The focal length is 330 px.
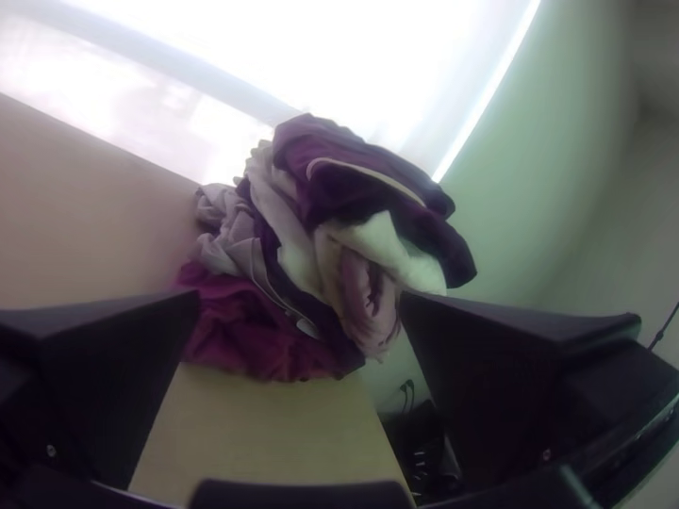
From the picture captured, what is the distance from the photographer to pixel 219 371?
24.1cm

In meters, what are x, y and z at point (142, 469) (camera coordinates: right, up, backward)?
(-0.110, -0.135, -0.135)

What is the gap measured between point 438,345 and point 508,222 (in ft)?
3.406

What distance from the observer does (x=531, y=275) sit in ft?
3.817

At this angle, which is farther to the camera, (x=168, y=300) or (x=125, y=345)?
(x=168, y=300)

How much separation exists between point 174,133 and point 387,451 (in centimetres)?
62.4

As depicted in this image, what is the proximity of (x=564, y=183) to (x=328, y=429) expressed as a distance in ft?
3.791

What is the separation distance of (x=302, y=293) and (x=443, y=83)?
2.136 ft

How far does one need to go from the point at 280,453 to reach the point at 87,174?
396 millimetres

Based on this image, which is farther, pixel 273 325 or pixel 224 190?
pixel 224 190

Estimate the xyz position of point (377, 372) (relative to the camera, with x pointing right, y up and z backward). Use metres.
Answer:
(0.157, -0.469, -1.220)

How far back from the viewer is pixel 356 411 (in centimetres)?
29.6

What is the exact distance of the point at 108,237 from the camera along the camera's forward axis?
27.3 cm

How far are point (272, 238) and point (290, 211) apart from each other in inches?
1.93

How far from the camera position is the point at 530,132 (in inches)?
31.85

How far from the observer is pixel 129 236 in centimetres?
29.7

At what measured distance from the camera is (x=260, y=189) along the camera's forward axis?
0.368 meters

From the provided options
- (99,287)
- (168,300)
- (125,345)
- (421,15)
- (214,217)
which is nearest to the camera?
(125,345)

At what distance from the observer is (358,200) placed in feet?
0.849

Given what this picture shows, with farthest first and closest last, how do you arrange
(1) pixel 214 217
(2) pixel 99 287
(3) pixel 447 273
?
(1) pixel 214 217 → (3) pixel 447 273 → (2) pixel 99 287

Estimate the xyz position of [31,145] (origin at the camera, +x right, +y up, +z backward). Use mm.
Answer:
(-412, 133, -267)

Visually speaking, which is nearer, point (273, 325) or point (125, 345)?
point (125, 345)

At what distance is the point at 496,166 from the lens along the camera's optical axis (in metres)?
0.840
